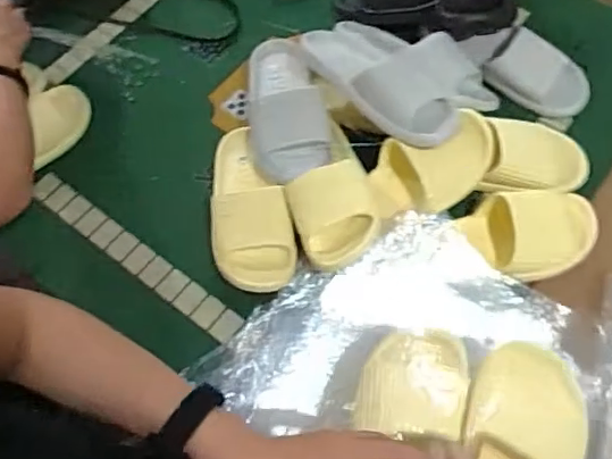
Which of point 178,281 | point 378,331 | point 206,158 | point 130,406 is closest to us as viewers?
point 130,406

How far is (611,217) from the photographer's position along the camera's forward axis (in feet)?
3.34

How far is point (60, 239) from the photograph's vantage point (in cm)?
84.3

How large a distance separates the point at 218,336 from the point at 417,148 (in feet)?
1.08

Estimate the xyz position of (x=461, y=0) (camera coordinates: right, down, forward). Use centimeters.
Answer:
(20.8, -30.6, 86.0)

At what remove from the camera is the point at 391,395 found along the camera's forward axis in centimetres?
59.8

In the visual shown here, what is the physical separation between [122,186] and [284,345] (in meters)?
0.32

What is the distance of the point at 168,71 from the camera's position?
3.127ft

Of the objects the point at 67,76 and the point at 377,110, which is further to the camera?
the point at 67,76

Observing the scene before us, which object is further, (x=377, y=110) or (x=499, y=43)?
(x=499, y=43)

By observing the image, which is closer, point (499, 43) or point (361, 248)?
point (361, 248)

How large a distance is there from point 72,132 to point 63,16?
0.21 metres

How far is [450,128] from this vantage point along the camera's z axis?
78.0cm

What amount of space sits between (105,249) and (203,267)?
0.13 meters

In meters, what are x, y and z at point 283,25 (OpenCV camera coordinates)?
(-0.034, -0.307, 0.970)

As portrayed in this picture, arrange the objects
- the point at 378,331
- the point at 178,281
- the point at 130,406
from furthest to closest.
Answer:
the point at 178,281
the point at 378,331
the point at 130,406

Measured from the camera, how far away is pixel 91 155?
2.936 feet

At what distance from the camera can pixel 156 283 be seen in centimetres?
80.5

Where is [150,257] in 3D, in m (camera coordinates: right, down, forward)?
(-0.197, 0.035, 0.815)

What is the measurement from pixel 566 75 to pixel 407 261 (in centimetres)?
35.4

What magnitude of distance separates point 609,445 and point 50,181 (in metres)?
0.74

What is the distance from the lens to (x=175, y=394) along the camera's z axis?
0.49 metres

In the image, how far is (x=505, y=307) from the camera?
75.4 cm
